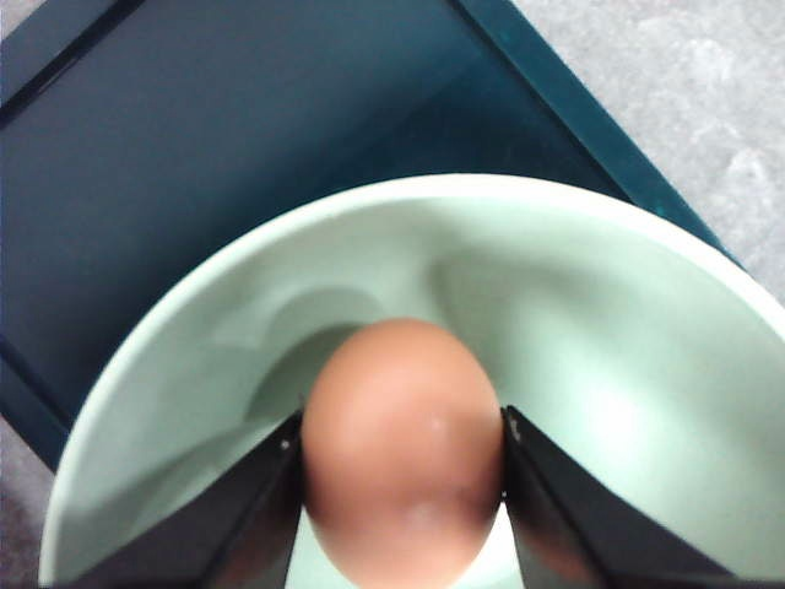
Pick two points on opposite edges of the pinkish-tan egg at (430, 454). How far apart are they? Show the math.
True size ≈ 3.7 cm
Opposite edges: (303, 454), (502, 454)
Size in pixels = 502 - 303 = 199 px
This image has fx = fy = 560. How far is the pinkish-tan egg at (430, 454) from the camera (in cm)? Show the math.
Distance from the camera = focal length × true size / size in pixels = 560 × 3.7 / 199 = 10.4 cm
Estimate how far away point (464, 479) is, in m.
0.097
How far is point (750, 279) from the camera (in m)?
0.085
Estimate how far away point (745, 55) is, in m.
0.144
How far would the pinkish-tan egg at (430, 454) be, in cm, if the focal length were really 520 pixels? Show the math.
Distance from the camera = focal length × true size / size in pixels = 520 × 3.7 / 199 = 9.7 cm
